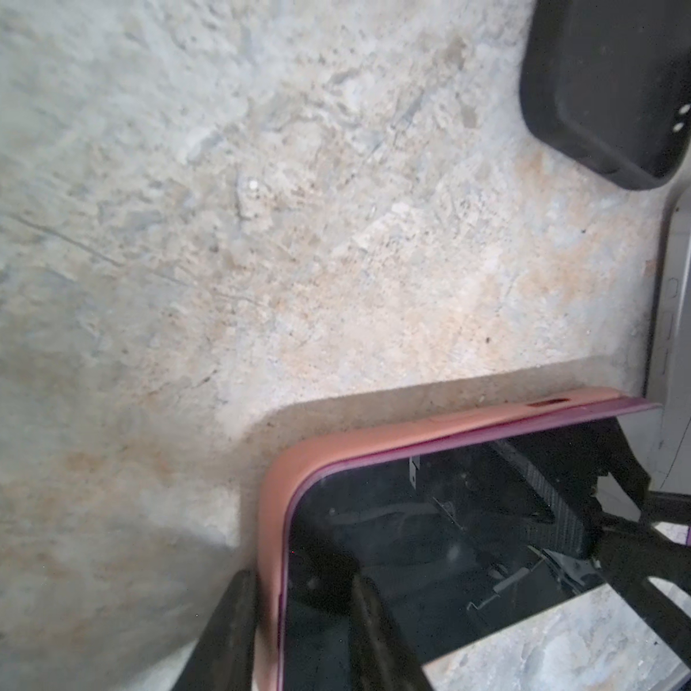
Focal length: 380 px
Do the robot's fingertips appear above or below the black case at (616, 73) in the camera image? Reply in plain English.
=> In the camera image, the robot's fingertips are below the black case at (616, 73).
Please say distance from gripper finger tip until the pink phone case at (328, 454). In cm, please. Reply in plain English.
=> The pink phone case at (328, 454) is located 3.5 centimetres from the end effector's fingertips.
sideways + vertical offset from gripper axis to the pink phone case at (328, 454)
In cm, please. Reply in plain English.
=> Aligning the claw with the pink phone case at (328, 454) in gripper coordinates takes 0.8 centimetres to the right and 3.4 centimetres up.
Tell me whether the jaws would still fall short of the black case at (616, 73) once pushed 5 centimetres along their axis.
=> yep
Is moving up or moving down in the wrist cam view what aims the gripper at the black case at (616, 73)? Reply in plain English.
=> To face the black case at (616, 73) head-on, the arm should shift in its camera frame up.
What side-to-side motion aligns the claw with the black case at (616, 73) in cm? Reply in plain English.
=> For the fingers to line up with the black case at (616, 73), the hand should shift 9.6 centimetres to the right.
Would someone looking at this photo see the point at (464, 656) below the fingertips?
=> Yep.
